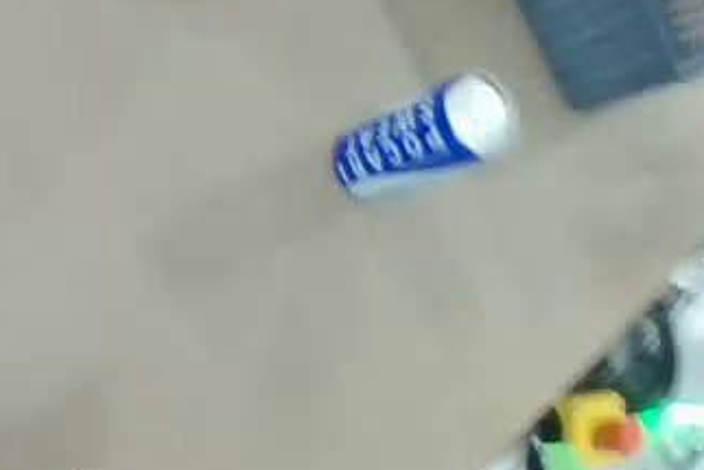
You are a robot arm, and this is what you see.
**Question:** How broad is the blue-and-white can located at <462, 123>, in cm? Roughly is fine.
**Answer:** Approx. 4 cm.

